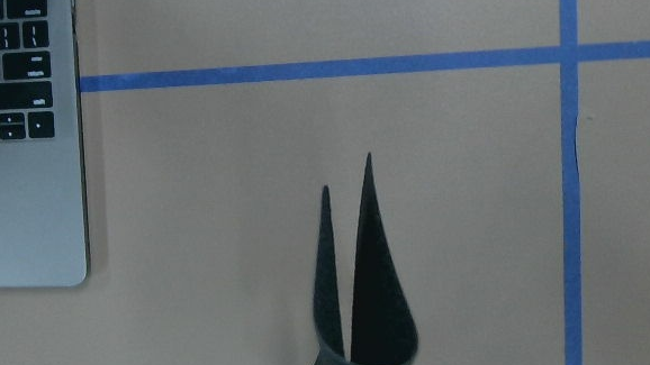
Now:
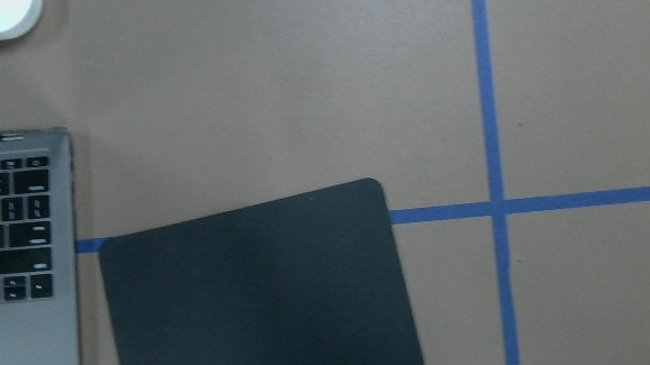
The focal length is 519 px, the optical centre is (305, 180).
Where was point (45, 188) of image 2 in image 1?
[42, 12]
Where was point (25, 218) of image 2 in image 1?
[21, 47]
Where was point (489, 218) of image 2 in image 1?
[557, 66]
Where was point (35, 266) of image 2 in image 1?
[34, 102]
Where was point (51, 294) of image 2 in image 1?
[52, 134]
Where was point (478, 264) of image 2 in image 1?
[539, 119]
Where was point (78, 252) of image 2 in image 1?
[82, 89]
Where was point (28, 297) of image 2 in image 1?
[27, 136]
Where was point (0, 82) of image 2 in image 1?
out of view
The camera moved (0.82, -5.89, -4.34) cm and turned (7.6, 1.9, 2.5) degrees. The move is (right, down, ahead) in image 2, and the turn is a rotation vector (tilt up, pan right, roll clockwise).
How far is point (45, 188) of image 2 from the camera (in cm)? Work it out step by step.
Match in image 1: (42, 12)
Lens distortion: small
Corrected for the turn = (42, 12) rotated by (-7.6, -1.9, -2.5) degrees = (23, 95)
Shift in y = 95 - 188 = -93 px
Pixels from centre = 95 - 180 = -85 px
Depth = (focal length · move down - pixels from centre · move ahead) / shift = (519 · (-5.89) - (-85) · (-4.34)) / (-93) = (-3056.91 - 368.9) / (-93) = -3425.81 / (-93) = 36.8 cm
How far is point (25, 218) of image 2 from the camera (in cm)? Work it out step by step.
Match in image 1: (21, 47)
Lens distortion: small
Corrected for the turn = (21, 47) rotated by (-7.6, -1.9, -2.5) degrees = (1, 129)
Shift in y = 129 - 218 = -89 px
Pixels from centre = 129 - 180 = -51 px
Depth = (focal length · move down - pixels from centre · move ahead) / shift = (519 · (-5.89) - (-51) · (-4.34)) / (-89) = (-3056.91 - 221.34) / (-89) = -3278.25 / (-89) = 36.8 cm
